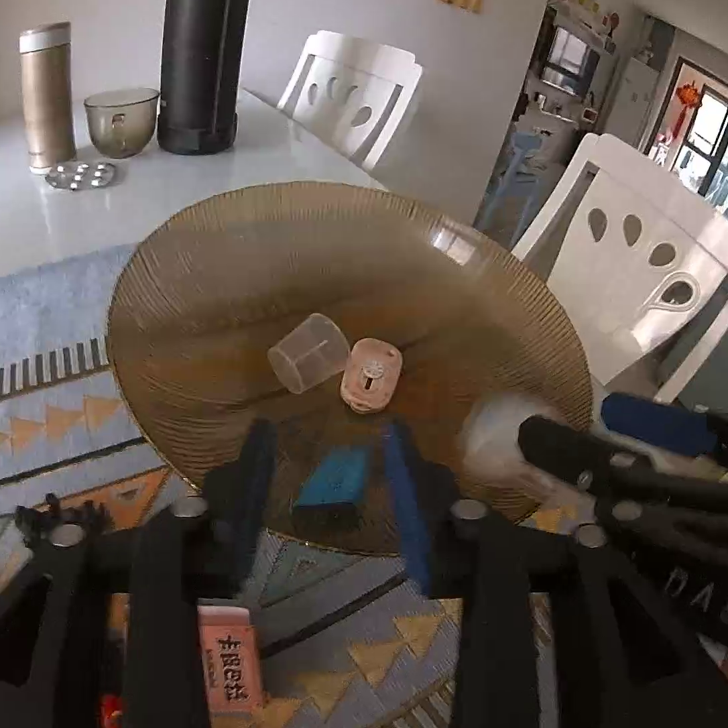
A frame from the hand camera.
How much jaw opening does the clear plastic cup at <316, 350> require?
4.6 cm.
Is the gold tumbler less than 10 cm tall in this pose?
No.
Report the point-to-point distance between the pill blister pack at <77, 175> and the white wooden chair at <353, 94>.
50.7 cm.
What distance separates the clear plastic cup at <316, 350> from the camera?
23.4 cm.
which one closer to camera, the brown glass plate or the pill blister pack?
The brown glass plate.
